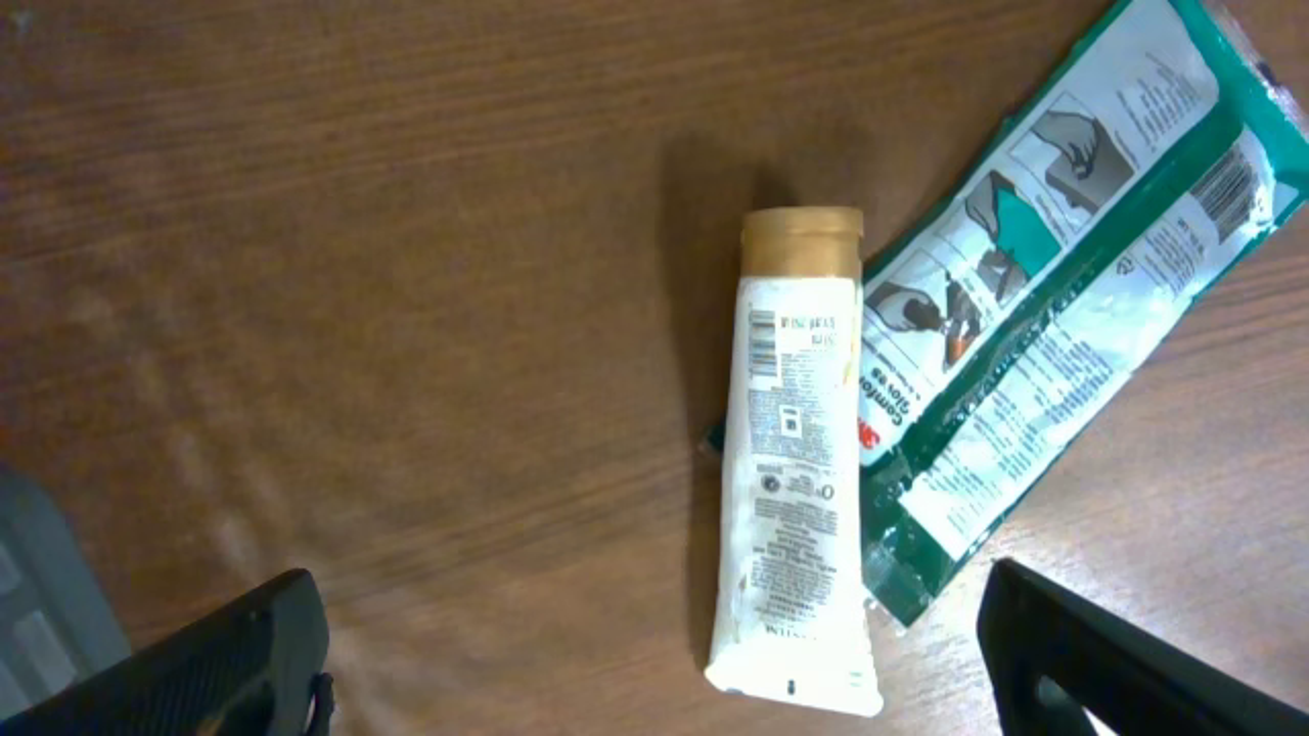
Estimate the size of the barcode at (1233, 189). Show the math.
Actual size ~ 2.7 cm
Opposite edges: (1207, 213), (1253, 172)
Apparent size = sqrt((1253 - 1207)**2 + (213 - 172)**2) = 62 px
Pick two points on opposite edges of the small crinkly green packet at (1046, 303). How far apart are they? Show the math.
Actual size ~ 12.2 cm
Opposite edges: (942, 205), (1127, 378)
Apparent size = sqrt((1127 - 942)**2 + (378 - 205)**2) = 253 px
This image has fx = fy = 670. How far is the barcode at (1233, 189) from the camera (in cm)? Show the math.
Depth = focal length * actual size / apparent size = 670 * 2.7 / 62 = 29.2 cm
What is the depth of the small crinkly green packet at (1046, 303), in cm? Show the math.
Depth = focal length * actual size / apparent size = 670 * 12.2 / 253 = 32.3 cm
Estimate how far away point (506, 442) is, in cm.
28.4
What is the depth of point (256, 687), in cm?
8.1
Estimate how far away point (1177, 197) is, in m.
0.306
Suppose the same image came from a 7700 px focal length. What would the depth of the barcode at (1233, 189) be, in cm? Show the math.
Depth = focal length * actual size / apparent size = 7700 * 2.7 / 62 = 335.3 cm
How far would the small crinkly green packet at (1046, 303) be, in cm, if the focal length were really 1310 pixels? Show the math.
Depth = focal length * actual size / apparent size = 1310 * 12.2 / 253 = 63.2 cm
